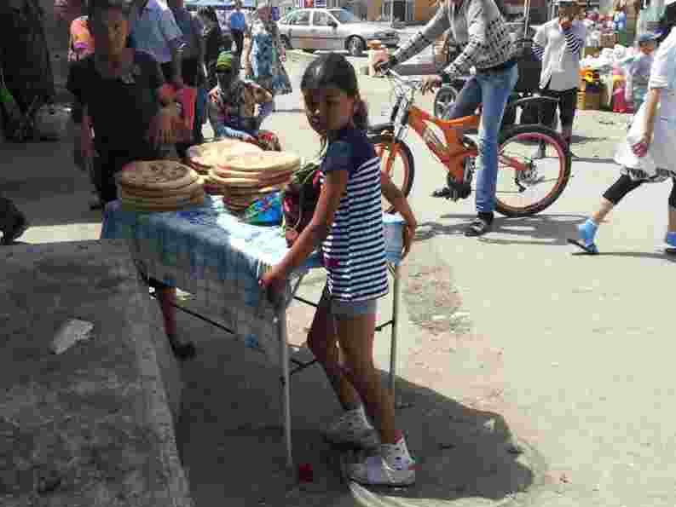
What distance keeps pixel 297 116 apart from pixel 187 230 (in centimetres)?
1027

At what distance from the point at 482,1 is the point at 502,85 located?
70cm

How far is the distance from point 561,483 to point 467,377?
1035 millimetres

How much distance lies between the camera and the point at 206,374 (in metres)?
4.33

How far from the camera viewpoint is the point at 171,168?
3.88 metres

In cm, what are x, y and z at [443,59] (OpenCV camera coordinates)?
(285, -525, 2091)

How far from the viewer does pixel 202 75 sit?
32.4ft

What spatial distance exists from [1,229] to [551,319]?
3733 millimetres

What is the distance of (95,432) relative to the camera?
247cm

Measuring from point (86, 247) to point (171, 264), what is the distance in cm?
49

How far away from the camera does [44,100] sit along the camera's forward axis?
40.7 ft

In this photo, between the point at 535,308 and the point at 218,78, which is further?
the point at 218,78

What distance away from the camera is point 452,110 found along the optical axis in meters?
6.98

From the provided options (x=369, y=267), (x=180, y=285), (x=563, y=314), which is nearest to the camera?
(x=369, y=267)

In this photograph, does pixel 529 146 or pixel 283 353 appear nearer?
pixel 283 353

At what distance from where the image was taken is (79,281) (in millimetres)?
3425

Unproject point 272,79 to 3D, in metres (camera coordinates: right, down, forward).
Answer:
(-0.91, -2.42, 10.68)

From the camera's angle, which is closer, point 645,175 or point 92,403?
point 92,403

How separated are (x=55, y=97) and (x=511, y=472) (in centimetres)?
1315

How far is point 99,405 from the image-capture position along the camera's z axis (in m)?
2.59

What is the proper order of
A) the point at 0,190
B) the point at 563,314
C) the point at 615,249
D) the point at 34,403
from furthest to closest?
the point at 0,190
the point at 615,249
the point at 563,314
the point at 34,403

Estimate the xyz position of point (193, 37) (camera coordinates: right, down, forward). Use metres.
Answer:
(-1.82, -2.72, 9.64)

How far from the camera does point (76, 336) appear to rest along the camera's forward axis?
9.77ft
